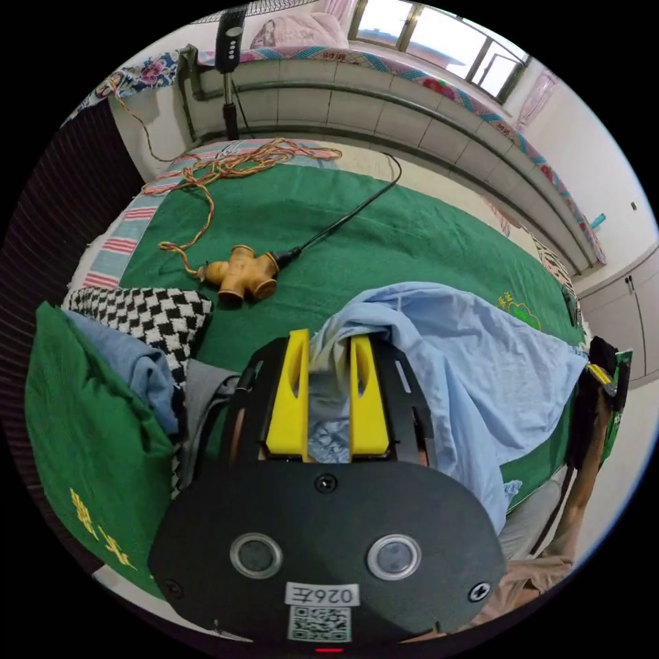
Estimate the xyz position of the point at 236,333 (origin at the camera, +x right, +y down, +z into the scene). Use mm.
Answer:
(-142, -4, 266)

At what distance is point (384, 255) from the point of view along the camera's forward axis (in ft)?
1.099

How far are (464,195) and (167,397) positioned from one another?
34.01 inches

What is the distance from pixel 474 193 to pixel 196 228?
2.952 feet

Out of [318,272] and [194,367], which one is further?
[318,272]

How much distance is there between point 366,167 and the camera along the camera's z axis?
1.307 ft

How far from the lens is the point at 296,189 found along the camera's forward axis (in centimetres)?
33.0

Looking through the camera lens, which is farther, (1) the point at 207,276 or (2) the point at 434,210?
(2) the point at 434,210

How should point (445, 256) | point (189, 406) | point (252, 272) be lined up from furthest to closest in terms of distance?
point (445, 256) → point (252, 272) → point (189, 406)

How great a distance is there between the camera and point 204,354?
9.87 inches

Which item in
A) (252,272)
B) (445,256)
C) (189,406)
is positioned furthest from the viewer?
(445,256)

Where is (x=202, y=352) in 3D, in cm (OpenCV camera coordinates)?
(-19.5, 2.4, 25.1)

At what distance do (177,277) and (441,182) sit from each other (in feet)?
2.550

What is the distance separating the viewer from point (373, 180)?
37.1 centimetres

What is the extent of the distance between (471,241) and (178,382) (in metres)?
0.616

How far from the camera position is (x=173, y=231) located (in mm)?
280

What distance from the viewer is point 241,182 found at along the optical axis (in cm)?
31.8

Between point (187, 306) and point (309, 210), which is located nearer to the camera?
point (187, 306)

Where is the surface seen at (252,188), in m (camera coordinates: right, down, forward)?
(-0.169, -0.312, 0.318)

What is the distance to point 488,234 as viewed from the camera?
1.318ft

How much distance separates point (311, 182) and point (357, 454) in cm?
47.3

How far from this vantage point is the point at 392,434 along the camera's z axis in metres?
0.065
